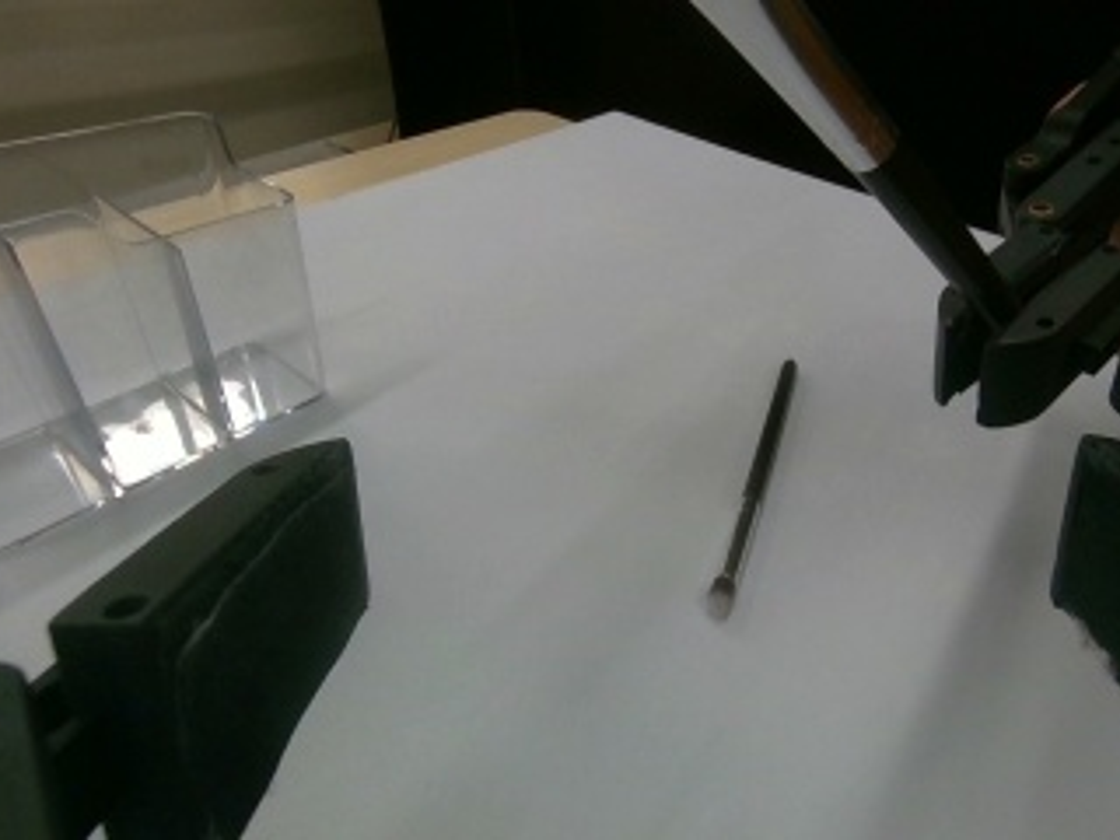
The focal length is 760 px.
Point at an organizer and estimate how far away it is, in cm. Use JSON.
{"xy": [103, 323], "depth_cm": 22.7}
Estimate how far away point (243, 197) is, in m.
0.277
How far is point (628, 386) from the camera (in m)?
0.339
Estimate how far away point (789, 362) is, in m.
0.356
